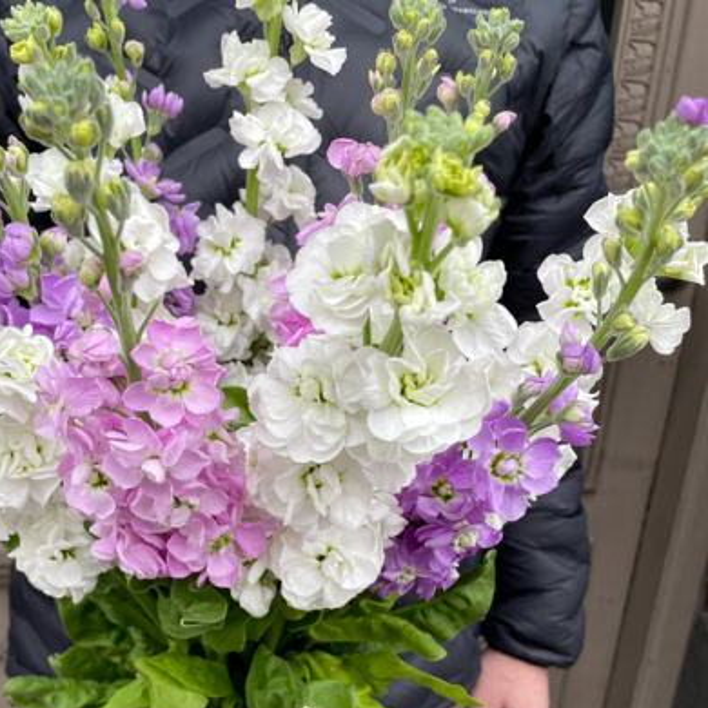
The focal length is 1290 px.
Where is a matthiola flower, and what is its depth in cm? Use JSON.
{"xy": [345, 269], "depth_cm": 59.9}
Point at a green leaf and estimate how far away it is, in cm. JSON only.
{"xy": [295, 707], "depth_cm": 75.9}
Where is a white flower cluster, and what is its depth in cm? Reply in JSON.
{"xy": [6, 425], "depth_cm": 67.6}
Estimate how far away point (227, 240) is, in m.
0.736
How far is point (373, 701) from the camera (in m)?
0.818
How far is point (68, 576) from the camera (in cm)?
73.0
